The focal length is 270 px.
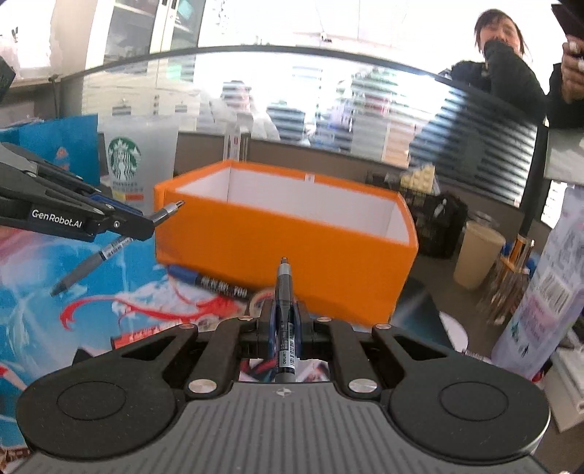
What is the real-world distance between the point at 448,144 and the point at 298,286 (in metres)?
0.454

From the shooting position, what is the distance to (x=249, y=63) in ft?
1.643

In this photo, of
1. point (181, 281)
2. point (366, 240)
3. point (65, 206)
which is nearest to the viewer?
point (65, 206)

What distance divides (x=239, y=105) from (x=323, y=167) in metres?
0.235

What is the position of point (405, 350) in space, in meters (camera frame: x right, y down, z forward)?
(0.040, 0.035, 0.077)

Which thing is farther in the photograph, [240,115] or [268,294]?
[240,115]

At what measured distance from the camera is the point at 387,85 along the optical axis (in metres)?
0.452

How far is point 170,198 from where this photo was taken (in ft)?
0.917

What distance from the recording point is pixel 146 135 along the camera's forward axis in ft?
1.188

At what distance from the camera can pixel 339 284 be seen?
0.256 meters

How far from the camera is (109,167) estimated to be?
0.386 meters

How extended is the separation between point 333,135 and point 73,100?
0.896m

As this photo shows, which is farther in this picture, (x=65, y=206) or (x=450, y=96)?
(x=450, y=96)

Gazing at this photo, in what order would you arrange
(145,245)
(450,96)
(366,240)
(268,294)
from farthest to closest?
1. (450,96)
2. (145,245)
3. (268,294)
4. (366,240)

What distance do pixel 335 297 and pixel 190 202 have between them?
6.95 inches

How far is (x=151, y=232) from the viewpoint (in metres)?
0.203

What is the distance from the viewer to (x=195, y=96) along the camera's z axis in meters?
0.563

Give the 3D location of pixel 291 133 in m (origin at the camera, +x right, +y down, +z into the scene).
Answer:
(0.021, -0.231, 0.547)

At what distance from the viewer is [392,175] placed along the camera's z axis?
49.9 centimetres

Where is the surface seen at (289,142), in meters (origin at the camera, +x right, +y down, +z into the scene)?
(0.017, -0.214, 0.554)

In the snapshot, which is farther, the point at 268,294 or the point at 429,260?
the point at 429,260

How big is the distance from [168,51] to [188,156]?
0.297m

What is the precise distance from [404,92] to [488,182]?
0.269 metres
